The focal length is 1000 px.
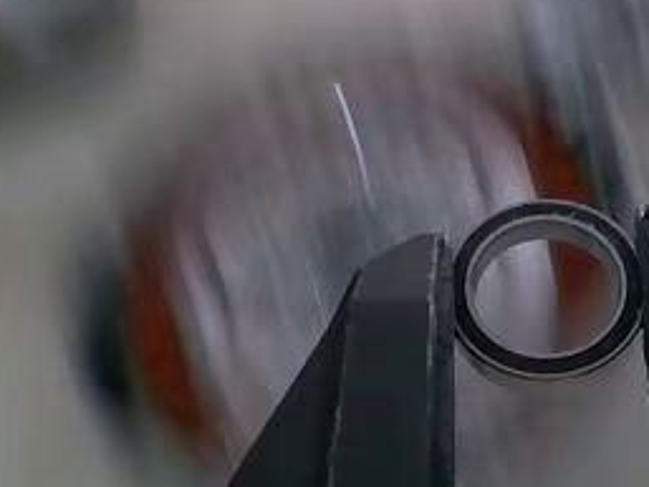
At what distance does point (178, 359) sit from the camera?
0.140 metres

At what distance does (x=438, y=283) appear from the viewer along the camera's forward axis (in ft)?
0.271

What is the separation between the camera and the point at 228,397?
5.25 inches

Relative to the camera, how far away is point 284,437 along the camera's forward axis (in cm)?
7.0

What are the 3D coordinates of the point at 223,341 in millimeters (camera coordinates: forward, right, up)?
(138, -13, -13)

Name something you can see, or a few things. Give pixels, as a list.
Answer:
- small dark-rimmed metal ring (549,288)

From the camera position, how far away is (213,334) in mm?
139

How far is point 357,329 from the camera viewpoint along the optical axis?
0.076 meters

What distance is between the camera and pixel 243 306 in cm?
14.0

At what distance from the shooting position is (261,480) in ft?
0.222
